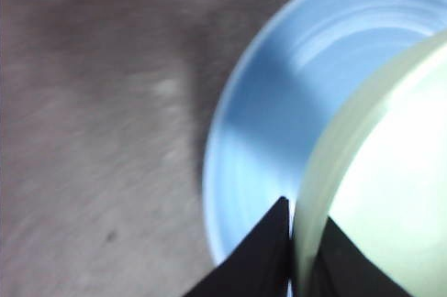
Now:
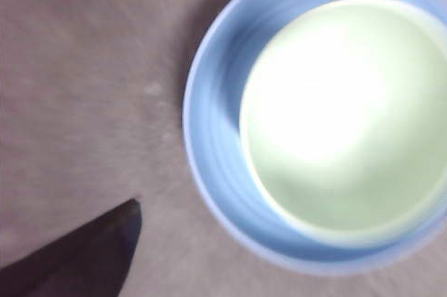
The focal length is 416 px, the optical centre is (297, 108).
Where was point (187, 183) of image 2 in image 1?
[186, 222]
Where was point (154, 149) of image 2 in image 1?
[150, 171]
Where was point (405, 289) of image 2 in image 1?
out of view
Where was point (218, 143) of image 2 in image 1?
[241, 176]
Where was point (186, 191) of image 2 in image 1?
[183, 232]
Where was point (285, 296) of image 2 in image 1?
out of view
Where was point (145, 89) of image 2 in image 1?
[153, 87]
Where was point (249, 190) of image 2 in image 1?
hidden
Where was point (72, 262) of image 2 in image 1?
on the gripper
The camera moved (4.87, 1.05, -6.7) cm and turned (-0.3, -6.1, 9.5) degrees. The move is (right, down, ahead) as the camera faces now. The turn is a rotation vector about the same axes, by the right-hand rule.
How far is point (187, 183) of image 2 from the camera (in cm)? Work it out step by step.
Same point in image 1: (186, 222)
Lens distortion: small
Corrected for the turn = (186, 222) rotated by (0.3, 6.1, -9.5) degrees = (252, 230)
Disparity in x = 252 - 187 = 65 px
Pixels from centre = 252 - 297 = -45 px
Depth = (focal length * move right - pixels from centre * move ahead) / disparity = (416 * 4.87 - (-45) * (-6.7)) / 65 = (2025.92 - 301.5) / 65 = 1724.42 / 65 = 26.5 cm
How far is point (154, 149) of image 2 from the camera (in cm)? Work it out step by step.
Same point in image 1: (150, 171)
Lens distortion: small
Corrected for the turn = (150, 171) rotated by (0.3, 6.1, -9.5) degrees = (210, 186)
Disparity in x = 210 - 154 = 56 px
Pixels from centre = 210 - 297 = -87 px
Depth = (focal length * move right - pixels from centre * move ahead) / disparity = (416 * 4.87 - (-87) * (-6.7)) / 56 = (2025.92 - 582.9) / 56 = 1443.02 / 56 = 25.8 cm
